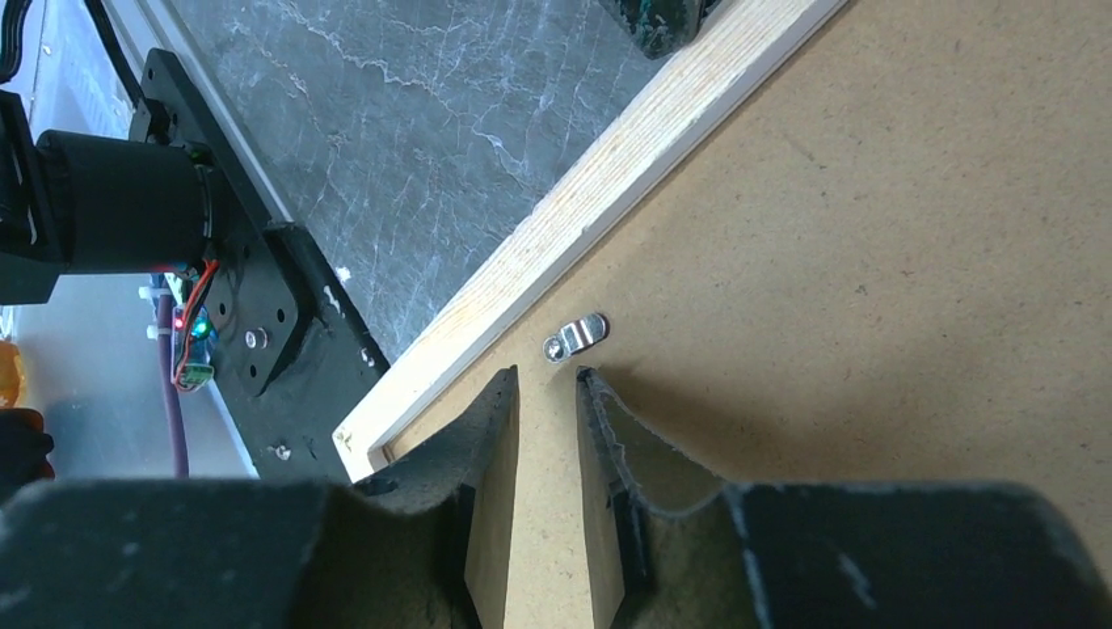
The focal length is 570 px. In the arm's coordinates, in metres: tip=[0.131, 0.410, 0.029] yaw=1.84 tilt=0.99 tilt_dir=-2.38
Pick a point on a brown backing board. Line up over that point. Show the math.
Brown backing board: at (847, 287)
Spot straight below the gripper: (569, 374)
Offset right in the picture ≈ 0.069 m
Offset up in the picture ≈ 0.025 m
Picture right, in the arm's axes = (cos(yaw), sin(yaw)) = (cos(1.84), sin(1.84)) = (-0.266, 0.964)
Picture up, in the arm's axes = (-sin(yaw), cos(yaw)) = (-0.964, -0.266)
Move = offset right × picture right + offset up × picture up = 0.069 × (-0.266, 0.964) + 0.025 × (-0.964, -0.266) = (-0.042, 0.060) m
Target = tip + move = (0.131, 0.410) + (-0.042, 0.060) = (0.089, 0.470) m
Distance to move = √((-0.042)² + 0.060²) = 0.073 m
Lined up to begin with (within 0.02 m)? 0.073 ≥ 0.02, so no
